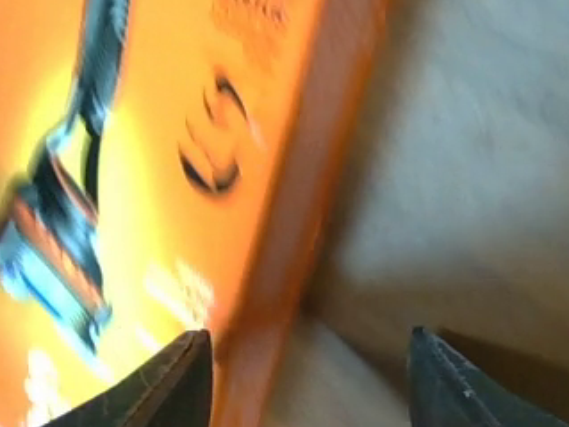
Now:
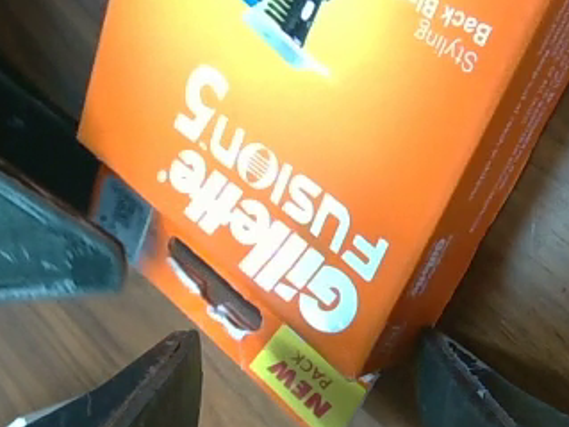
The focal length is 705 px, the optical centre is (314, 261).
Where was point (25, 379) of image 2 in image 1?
out of view
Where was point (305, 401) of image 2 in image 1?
hidden
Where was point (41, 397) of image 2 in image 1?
out of view
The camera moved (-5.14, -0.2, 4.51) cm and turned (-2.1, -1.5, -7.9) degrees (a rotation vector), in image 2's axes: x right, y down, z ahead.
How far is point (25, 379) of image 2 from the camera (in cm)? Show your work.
Match in image 1: out of view, so can't triangulate
Depth ≈ 26.9 cm
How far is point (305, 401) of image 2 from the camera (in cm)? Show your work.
Match in image 1: hidden, so can't triangulate
Depth ≈ 15.1 cm
